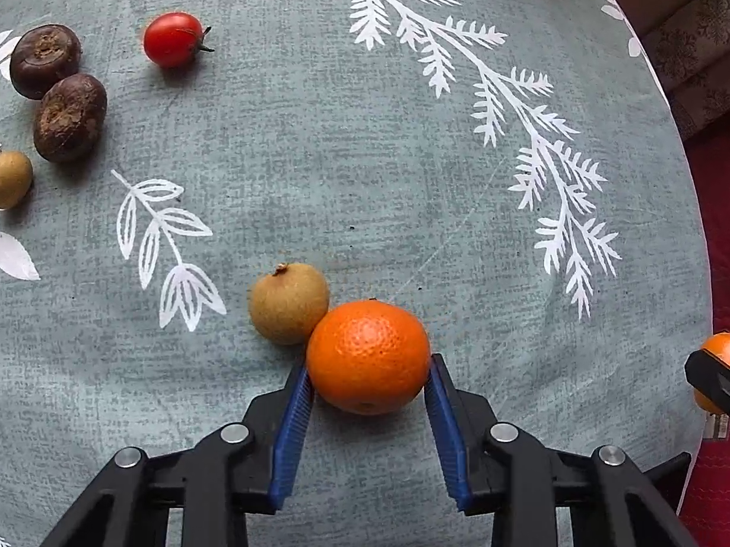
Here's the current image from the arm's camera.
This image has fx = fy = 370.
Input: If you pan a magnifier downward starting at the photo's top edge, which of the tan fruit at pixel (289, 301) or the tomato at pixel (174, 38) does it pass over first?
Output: the tomato
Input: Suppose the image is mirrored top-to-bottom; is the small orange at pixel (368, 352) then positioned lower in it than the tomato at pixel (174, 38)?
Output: no
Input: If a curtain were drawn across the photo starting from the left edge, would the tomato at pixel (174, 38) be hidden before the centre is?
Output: yes
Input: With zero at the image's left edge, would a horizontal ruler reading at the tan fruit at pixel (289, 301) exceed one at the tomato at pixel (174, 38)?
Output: yes
